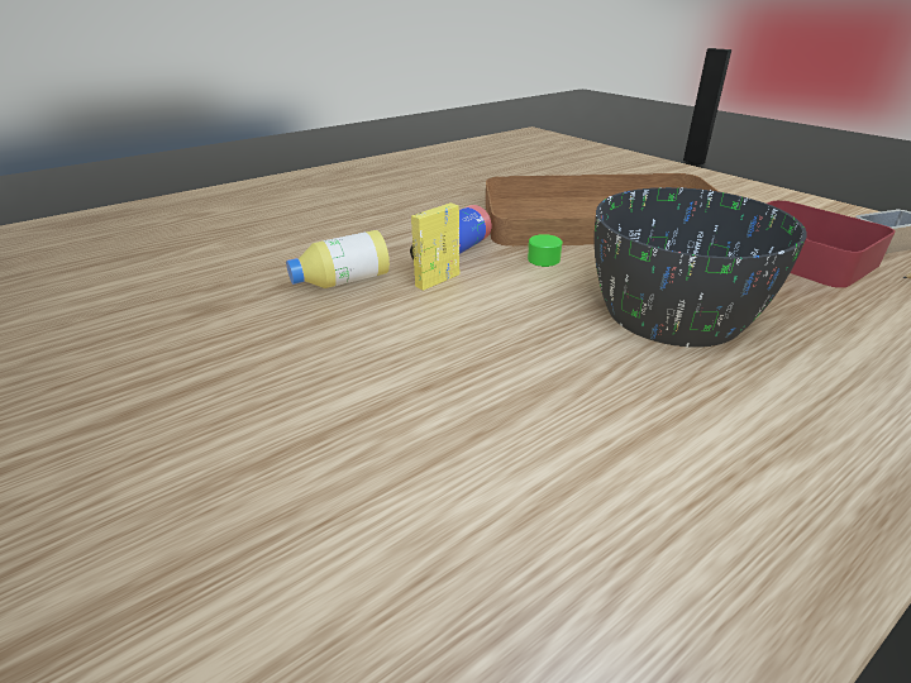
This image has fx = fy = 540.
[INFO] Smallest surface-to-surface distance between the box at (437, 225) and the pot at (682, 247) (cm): 16.7 cm
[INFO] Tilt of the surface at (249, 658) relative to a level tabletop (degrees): 0 deg
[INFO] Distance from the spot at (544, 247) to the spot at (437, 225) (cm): 15.6 cm
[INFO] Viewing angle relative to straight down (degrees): 57 deg
